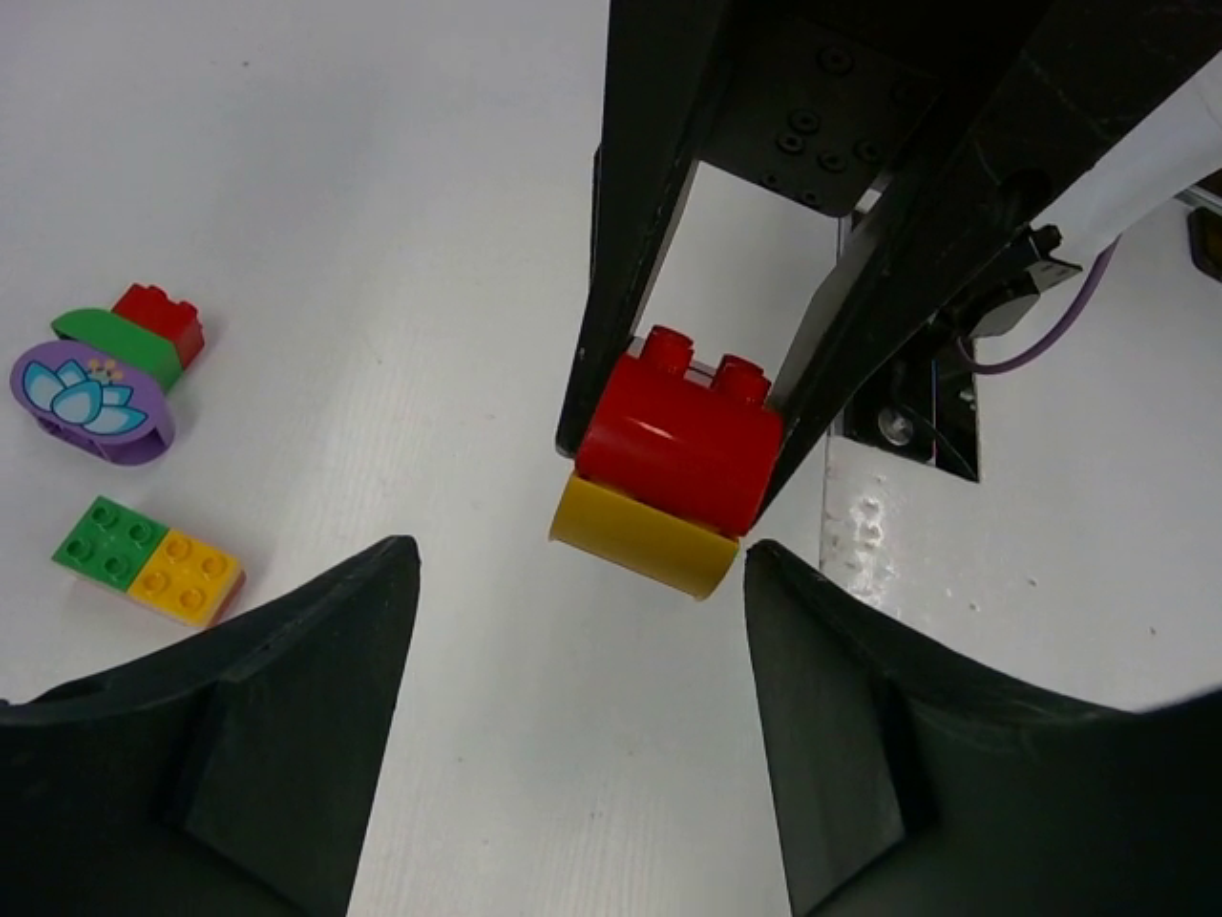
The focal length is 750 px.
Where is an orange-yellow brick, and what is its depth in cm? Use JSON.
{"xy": [188, 581], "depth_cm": 31.3}
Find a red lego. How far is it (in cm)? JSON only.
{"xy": [684, 440], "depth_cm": 12.8}
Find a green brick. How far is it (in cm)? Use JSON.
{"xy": [111, 543], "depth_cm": 30.7}
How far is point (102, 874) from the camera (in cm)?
6.2
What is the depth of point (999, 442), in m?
0.556
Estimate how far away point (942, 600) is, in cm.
49.0
